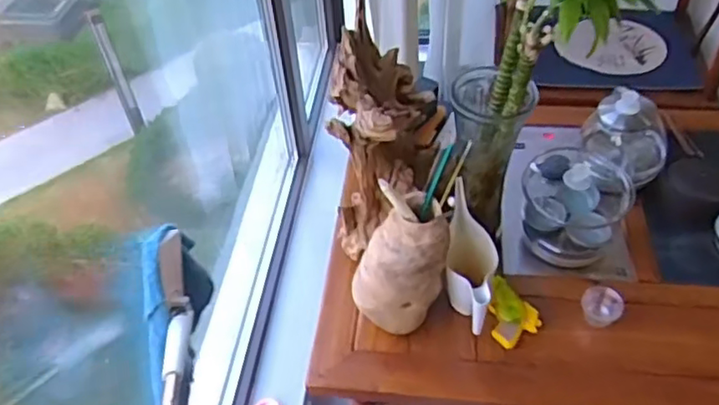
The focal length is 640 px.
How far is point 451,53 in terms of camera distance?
207.9 centimetres

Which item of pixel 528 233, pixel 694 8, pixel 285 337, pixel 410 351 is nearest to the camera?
pixel 410 351

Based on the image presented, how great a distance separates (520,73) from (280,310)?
0.99 meters

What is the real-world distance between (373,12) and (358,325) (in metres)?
0.82

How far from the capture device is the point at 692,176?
106.1 cm

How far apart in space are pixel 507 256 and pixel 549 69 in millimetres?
873

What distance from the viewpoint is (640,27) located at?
66.88 inches

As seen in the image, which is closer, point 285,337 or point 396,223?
point 396,223

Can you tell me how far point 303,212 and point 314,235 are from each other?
0.08m

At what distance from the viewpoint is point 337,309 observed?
94.7 cm

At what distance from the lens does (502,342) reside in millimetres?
889

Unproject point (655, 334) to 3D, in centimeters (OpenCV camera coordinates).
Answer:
(41.5, 18.5, 89.3)

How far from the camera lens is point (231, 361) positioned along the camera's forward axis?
1482 mm

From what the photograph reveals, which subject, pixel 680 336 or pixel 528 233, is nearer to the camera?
pixel 680 336

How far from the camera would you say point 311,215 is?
1.81m

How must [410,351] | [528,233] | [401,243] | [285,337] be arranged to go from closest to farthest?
[401,243] < [410,351] < [528,233] < [285,337]

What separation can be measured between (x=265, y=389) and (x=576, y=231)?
79.8 cm

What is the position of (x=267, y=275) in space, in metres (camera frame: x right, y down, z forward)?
(-0.236, 0.187, 1.624)

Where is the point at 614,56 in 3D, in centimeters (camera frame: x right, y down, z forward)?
(67.4, -38.5, 168.0)

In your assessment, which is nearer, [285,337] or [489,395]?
[489,395]

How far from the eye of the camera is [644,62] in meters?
1.69

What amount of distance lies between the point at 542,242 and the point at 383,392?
0.34 metres

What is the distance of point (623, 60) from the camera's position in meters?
1.69
